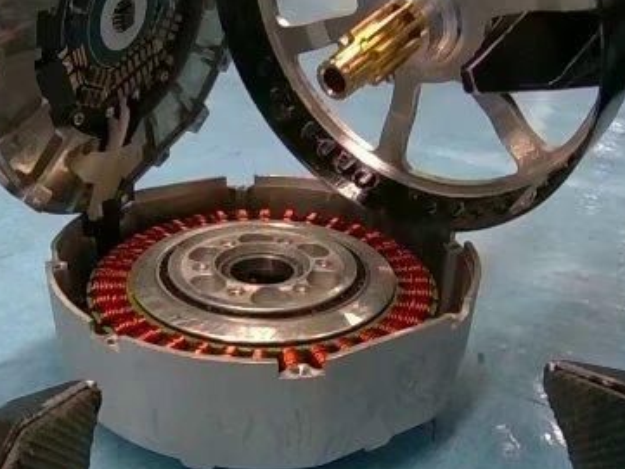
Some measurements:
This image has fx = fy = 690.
<question>Sanity check: how long is the short brass-coloured shaft at <388, 37> really in millimetres?</question>
<answer>21 mm.</answer>
<question>Guess how far the short brass-coloured shaft at <388, 37> is from the lens. Measure in millimetres.</question>
<answer>118 mm.</answer>
<question>Which lies at a shorter distance from the camera: the spoked rotor at <431, 16> or the lid at <96, 42>?</question>
<answer>The spoked rotor.</answer>
<question>What's the actual width across the short brass-coloured shaft at <388, 37> in millimetres?</question>
<answer>10 mm.</answer>
